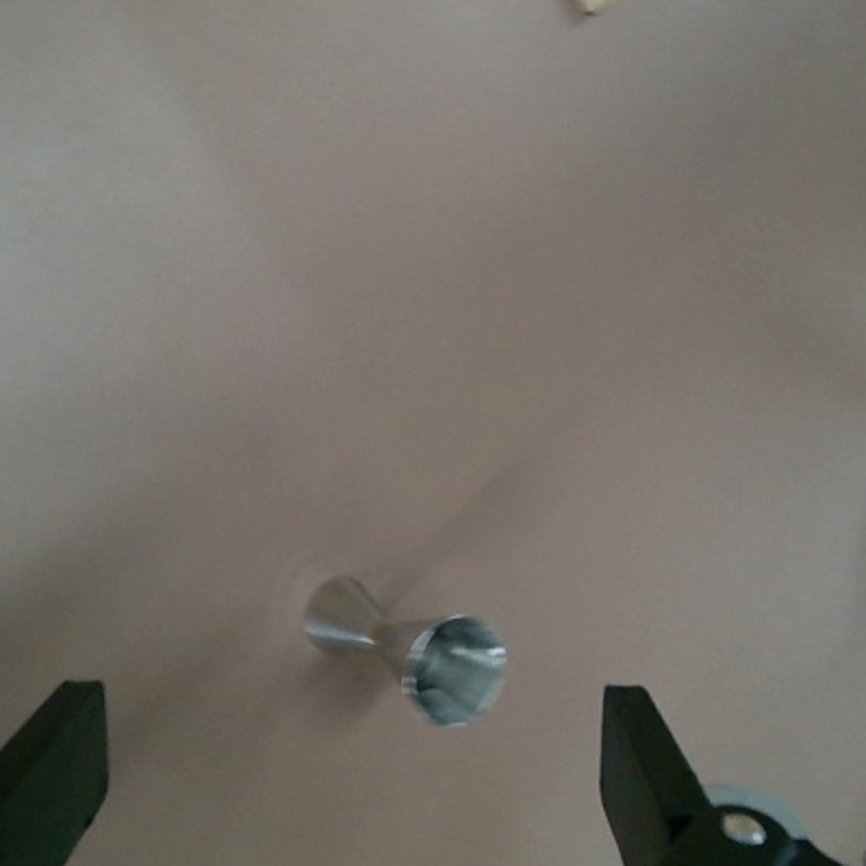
Query: In order to align with the silver jigger, should the arm translate left or right? Return JSON.
Result: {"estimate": "right"}
Query: How deep is the silver jigger relative to the fingertips, in the gripper's pointing direction? In millimeters, please. Roughly is fine. Return JSON.
Result: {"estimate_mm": 227}
